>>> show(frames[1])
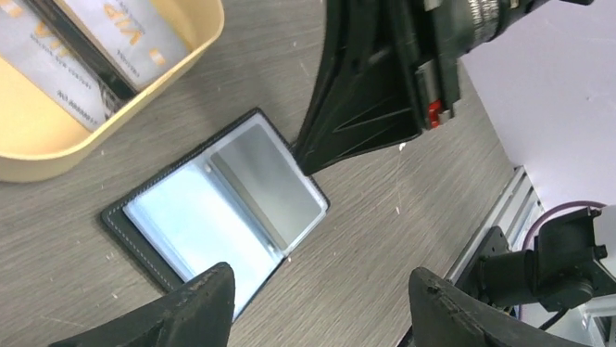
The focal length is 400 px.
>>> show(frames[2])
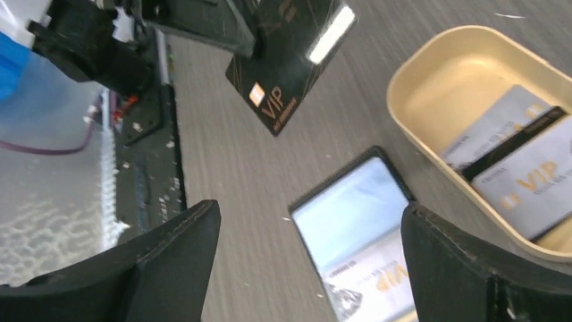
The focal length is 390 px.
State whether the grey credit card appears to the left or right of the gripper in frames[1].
left

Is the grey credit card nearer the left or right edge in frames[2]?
right

